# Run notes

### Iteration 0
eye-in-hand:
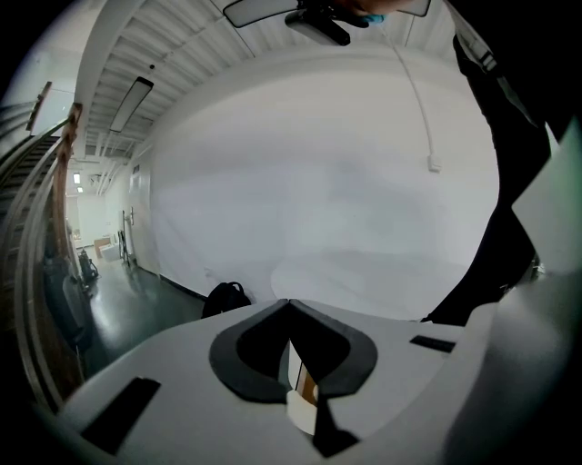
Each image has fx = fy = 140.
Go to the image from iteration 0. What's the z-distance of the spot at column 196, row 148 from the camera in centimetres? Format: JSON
{"result_cm": 91.4}
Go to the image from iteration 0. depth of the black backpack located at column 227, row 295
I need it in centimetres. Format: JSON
{"result_cm": 85.0}

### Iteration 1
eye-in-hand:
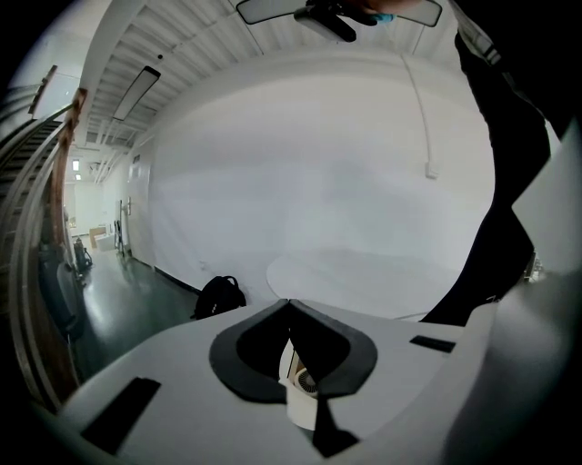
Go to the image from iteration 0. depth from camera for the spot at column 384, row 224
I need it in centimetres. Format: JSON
{"result_cm": 61.8}
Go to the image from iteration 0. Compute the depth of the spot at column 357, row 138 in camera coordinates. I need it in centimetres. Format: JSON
{"result_cm": 57.8}
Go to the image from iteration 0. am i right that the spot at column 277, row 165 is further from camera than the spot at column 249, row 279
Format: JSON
{"result": false}
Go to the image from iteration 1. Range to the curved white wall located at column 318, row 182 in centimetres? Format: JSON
{"result_cm": 70.8}
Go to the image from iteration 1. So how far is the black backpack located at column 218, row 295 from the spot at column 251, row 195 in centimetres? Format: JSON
{"result_cm": 73.3}
